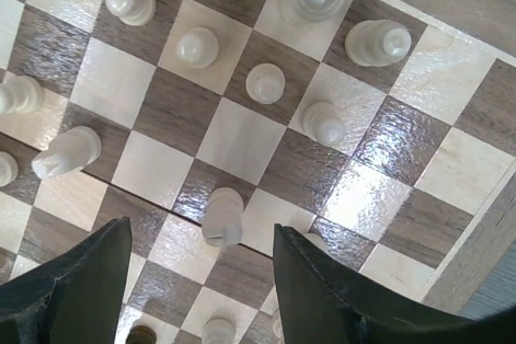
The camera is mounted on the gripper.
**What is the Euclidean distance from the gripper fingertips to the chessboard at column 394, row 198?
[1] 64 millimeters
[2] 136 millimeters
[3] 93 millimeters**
[3]

